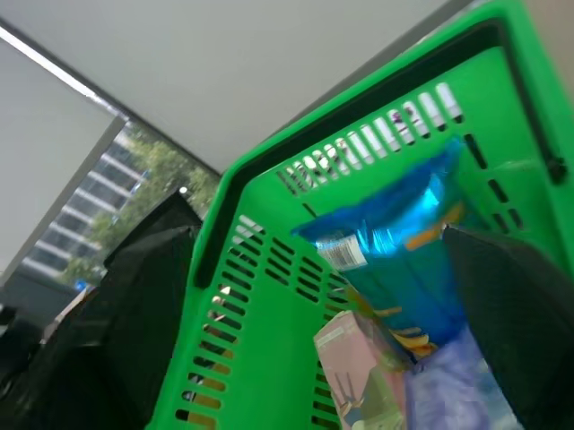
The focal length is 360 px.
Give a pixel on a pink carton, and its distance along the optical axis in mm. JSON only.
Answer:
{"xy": [355, 377], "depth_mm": 241}

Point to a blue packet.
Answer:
(395, 242)

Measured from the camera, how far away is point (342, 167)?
292 millimetres

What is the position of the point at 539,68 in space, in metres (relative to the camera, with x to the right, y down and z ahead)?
(0.106, -0.062, 0.147)

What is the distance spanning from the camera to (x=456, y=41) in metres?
0.189

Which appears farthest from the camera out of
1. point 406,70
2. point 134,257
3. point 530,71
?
point 406,70

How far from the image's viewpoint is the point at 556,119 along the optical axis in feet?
0.439

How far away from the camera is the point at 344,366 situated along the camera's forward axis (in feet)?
0.826

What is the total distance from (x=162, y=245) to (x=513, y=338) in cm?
7.7

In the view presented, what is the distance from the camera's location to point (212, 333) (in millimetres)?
256

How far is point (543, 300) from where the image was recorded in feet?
0.206

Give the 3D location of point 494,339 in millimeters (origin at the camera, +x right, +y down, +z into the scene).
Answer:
(46, 27, 77)

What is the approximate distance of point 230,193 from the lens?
322 mm

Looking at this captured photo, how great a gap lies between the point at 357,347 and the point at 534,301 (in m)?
0.203

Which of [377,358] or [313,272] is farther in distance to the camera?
[313,272]

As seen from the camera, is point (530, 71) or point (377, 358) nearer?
point (530, 71)

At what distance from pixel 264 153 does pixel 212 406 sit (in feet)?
0.647

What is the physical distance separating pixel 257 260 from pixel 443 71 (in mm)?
201

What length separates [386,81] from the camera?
224 mm
